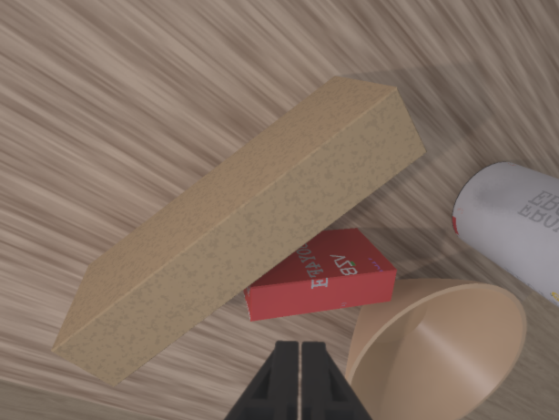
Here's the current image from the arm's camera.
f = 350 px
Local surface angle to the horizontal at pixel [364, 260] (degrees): 90 deg
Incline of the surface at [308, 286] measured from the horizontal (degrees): 2 deg
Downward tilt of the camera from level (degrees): 62 deg
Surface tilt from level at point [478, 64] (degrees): 0 deg
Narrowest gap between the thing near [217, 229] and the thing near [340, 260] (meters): 0.012m
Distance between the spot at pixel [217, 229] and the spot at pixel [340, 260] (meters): 0.097m
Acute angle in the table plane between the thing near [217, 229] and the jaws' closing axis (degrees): 34 deg
